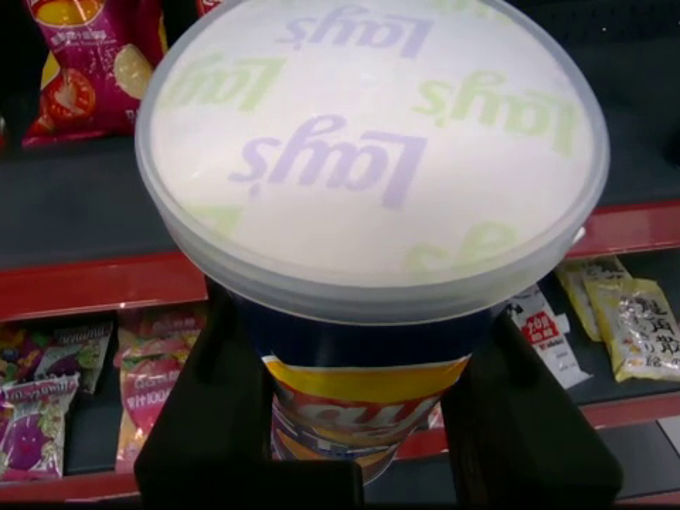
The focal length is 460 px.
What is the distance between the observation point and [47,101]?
412mm

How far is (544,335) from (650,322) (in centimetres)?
19.9

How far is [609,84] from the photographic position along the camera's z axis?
1.692 ft

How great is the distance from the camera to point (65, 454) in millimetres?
621

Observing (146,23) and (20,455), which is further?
(20,455)

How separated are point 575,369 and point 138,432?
0.66 m

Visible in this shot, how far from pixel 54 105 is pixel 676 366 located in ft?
2.98

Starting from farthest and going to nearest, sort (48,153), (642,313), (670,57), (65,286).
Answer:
(642,313) → (670,57) → (48,153) → (65,286)

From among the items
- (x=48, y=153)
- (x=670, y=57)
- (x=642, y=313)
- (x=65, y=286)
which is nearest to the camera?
(x=65, y=286)

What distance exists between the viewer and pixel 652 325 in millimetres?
780

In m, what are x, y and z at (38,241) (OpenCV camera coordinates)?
(-0.229, -0.010, 0.335)

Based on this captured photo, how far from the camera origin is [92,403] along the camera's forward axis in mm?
671

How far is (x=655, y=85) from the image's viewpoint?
1.678 feet

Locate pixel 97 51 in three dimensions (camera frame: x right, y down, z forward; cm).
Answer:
(-21.5, -18.0, 39.5)

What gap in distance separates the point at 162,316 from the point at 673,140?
0.72 meters

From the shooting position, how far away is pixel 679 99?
0.49 m

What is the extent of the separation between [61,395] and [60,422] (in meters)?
0.04

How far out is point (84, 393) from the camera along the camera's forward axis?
0.68 metres

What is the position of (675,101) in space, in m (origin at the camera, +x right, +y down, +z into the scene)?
(0.341, -0.157, 0.484)

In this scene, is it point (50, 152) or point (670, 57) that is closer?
point (50, 152)

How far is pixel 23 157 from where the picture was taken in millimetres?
419

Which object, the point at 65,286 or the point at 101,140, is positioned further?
the point at 101,140

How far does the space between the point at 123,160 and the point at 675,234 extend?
18.62 inches
